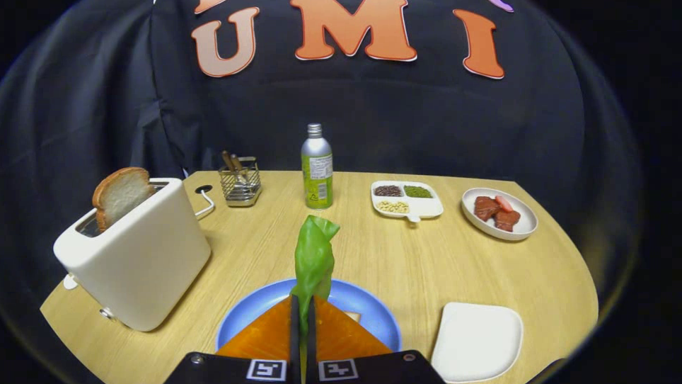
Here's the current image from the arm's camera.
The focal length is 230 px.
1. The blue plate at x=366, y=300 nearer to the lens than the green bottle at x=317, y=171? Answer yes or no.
yes
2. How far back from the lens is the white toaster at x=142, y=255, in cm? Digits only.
17.9
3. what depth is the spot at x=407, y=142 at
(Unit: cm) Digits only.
70.4
